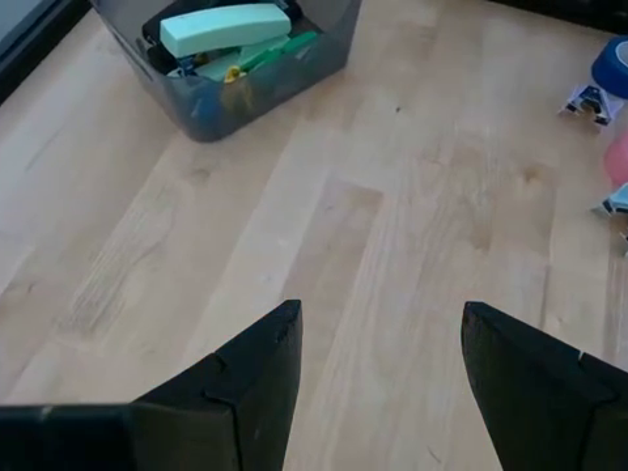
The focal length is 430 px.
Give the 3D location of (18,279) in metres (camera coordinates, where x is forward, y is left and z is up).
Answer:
(0.317, 0.213, -0.032)

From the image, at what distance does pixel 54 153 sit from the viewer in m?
0.37

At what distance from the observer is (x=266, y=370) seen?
0.239 feet

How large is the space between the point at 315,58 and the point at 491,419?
35.3cm

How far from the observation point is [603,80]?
39.7 centimetres

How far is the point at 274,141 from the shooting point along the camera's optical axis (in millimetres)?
372

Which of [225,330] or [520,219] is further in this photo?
[520,219]

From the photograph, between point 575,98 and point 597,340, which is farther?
point 575,98

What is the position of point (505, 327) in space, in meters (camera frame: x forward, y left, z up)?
(0.085, -0.040, -0.019)

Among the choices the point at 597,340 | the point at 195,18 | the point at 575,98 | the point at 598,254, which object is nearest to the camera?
the point at 597,340

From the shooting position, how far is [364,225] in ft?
1.10

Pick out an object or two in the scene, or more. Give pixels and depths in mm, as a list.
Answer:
- pale green stapler (225, 26): 358 mm

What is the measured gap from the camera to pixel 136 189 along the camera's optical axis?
35.1cm

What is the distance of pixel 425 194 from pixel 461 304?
96 millimetres

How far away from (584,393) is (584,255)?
0.32 metres

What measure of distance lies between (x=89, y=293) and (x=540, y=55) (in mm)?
468

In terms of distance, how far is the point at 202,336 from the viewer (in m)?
0.30

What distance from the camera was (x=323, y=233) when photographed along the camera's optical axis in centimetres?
33.3
